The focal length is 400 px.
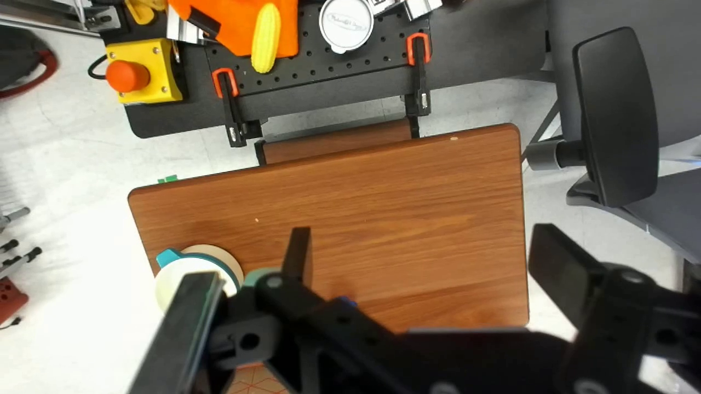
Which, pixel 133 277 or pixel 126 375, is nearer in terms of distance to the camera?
pixel 133 277

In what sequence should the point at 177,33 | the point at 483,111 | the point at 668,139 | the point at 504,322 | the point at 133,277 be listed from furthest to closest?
the point at 133,277
the point at 483,111
the point at 668,139
the point at 504,322
the point at 177,33

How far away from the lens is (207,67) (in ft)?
1.937

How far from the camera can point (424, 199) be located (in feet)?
1.995

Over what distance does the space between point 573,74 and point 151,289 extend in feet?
4.993

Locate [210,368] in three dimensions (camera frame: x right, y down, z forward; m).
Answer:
(-0.029, 0.035, 0.083)

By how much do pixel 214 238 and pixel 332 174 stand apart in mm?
212

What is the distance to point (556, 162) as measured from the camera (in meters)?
0.721

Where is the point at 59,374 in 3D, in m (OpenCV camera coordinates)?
(-1.202, 0.725, 1.655)

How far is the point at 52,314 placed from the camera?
5.131 ft

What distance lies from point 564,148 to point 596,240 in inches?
35.80

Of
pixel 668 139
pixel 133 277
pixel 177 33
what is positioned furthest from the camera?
pixel 133 277

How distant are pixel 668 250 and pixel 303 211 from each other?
1.471m

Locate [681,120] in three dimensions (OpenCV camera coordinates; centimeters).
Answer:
(60.8, -14.5, 74.5)

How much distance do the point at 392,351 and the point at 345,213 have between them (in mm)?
534

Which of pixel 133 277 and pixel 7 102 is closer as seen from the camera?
pixel 7 102

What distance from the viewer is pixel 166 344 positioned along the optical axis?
0.089m

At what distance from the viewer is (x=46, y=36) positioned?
1233mm

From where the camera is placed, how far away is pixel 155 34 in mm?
562

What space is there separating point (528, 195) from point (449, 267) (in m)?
0.862

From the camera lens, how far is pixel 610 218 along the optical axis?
1403mm

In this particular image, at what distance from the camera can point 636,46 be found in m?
0.571

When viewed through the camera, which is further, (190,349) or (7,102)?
(7,102)
